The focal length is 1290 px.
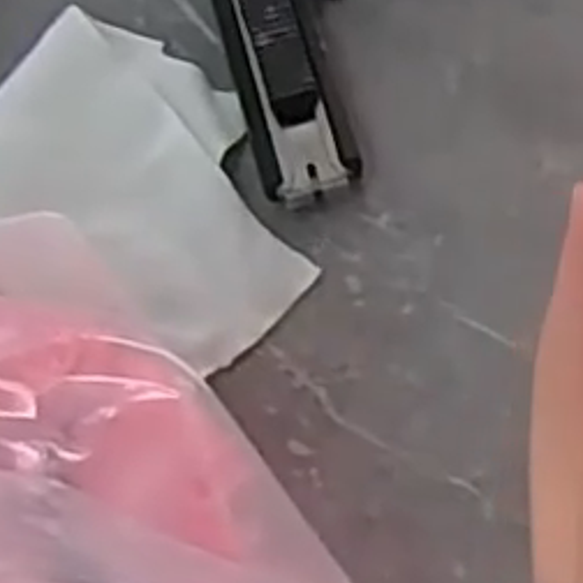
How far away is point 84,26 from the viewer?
0.204 meters

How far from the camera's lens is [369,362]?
19.2 cm

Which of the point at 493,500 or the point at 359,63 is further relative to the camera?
the point at 359,63

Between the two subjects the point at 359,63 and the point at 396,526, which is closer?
the point at 396,526

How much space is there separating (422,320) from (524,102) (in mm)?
40

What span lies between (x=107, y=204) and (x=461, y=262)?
54 millimetres

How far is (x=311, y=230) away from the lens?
0.199 meters

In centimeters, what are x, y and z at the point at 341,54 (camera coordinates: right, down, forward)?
(0.8, -3.9, 20.8)

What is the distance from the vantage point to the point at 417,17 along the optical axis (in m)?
0.210

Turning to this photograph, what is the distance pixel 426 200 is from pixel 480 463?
0.042 metres

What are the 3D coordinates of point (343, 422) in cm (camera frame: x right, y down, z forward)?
(0.8, 1.9, 19.0)

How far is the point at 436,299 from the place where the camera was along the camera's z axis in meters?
0.195

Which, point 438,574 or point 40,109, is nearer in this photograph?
point 438,574

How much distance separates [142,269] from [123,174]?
15 millimetres

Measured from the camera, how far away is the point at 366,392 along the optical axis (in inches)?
7.53

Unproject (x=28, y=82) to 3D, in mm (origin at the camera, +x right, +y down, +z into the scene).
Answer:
(-40, -32, 202)

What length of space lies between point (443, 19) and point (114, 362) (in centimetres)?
8.4

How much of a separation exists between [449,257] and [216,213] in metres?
0.036

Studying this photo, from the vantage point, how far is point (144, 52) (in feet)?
0.677

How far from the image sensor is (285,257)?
0.197m

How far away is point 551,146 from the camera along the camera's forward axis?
201mm
